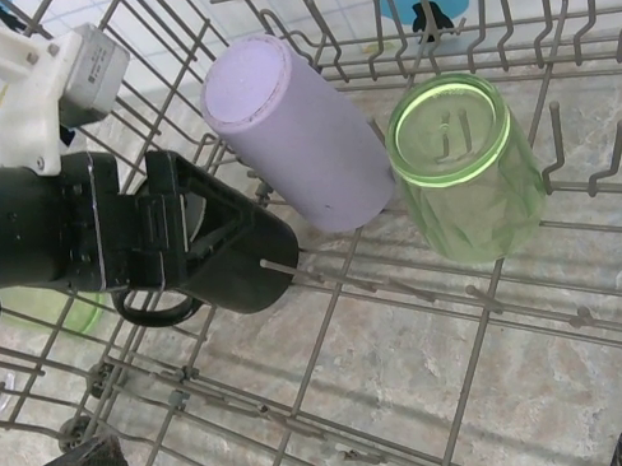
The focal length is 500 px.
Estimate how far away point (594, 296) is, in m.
0.312
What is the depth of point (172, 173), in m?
0.244
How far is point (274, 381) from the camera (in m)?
0.392
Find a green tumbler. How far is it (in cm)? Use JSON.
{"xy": [463, 163], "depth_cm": 24.4}
